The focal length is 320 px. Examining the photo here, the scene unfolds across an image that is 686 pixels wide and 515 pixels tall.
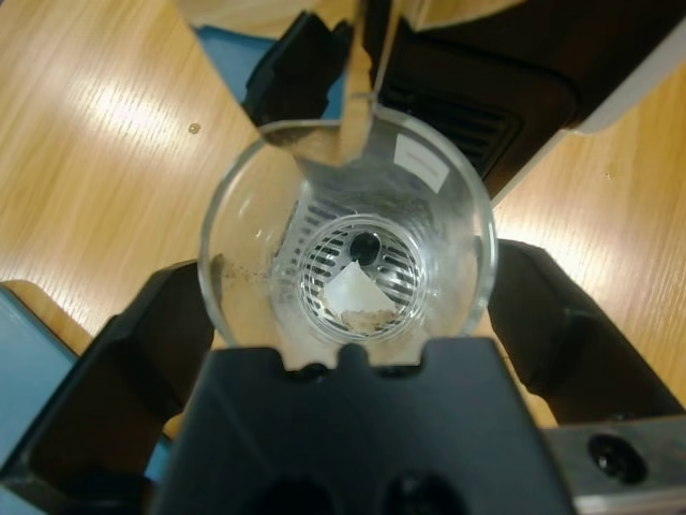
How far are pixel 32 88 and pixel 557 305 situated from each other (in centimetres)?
35.8

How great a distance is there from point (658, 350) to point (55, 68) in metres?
0.436

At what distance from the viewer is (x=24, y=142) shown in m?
0.221

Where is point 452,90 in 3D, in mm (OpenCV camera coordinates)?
(22, -41, 69)

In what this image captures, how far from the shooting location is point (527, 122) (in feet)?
0.233

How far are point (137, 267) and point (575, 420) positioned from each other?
22.8 centimetres

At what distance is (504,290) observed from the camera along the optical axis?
4.01 inches

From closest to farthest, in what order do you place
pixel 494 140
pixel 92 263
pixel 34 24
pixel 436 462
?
pixel 436 462 → pixel 494 140 → pixel 92 263 → pixel 34 24

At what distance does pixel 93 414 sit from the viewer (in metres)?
0.063

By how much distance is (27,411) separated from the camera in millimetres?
192

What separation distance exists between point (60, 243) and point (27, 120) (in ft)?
0.342

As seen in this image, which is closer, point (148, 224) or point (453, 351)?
point (453, 351)

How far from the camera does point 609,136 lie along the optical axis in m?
0.182

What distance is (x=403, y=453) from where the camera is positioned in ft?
0.139

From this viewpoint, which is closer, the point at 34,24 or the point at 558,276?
the point at 558,276

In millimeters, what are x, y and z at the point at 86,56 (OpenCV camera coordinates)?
(-194, -163, 226)

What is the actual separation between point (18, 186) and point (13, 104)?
70mm

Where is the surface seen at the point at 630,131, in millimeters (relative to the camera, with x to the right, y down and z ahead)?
(164, -86, 181)

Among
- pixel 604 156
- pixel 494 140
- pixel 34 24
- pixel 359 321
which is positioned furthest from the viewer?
pixel 34 24

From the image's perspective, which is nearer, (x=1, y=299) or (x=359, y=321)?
(x=359, y=321)

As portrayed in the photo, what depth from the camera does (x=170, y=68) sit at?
0.711ft

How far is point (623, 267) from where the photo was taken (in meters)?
0.173

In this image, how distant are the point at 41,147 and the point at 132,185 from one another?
3.27 inches
